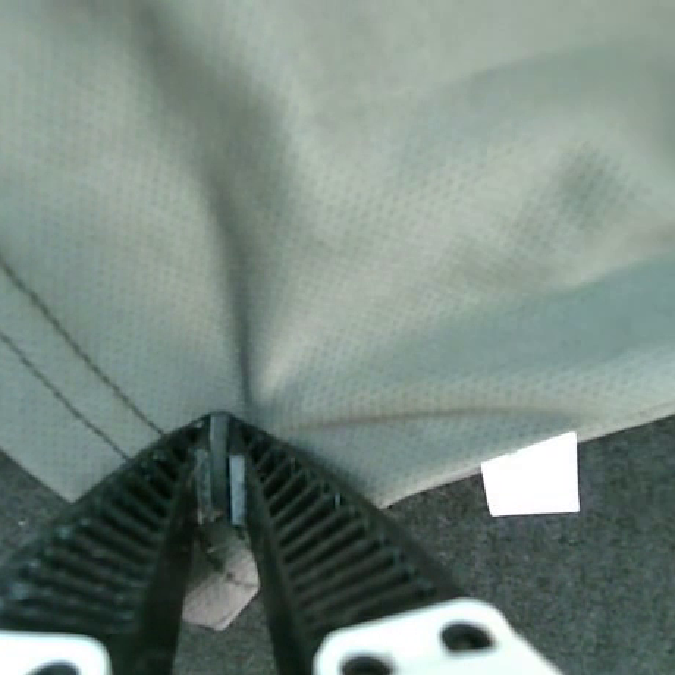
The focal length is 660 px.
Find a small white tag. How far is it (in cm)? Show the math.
Pixel: (531, 480)
Endpoints: (483, 477), (577, 471)
Size in pixels = √((577 − 483)² + (477 − 471)²) = 94 px
Actual size ≈ 1.6 cm
Depth = focal length × actual size / size in pixels = 660 × 1.6 / 94 = 11.2 cm
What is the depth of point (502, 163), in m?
0.10
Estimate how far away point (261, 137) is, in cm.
10.1
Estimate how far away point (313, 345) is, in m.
0.11
